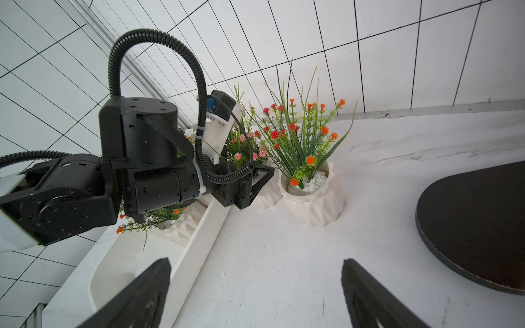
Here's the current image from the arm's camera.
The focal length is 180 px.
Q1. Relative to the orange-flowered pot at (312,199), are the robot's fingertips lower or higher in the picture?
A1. Lower.

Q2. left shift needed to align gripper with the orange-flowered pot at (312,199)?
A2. nope

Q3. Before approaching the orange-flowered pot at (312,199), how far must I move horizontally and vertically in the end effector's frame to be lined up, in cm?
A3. 7.6 cm to the right, 6.3 cm down.

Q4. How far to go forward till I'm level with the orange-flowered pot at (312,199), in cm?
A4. About 14.0 cm.

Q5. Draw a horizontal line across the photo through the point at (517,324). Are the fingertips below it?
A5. Nope.

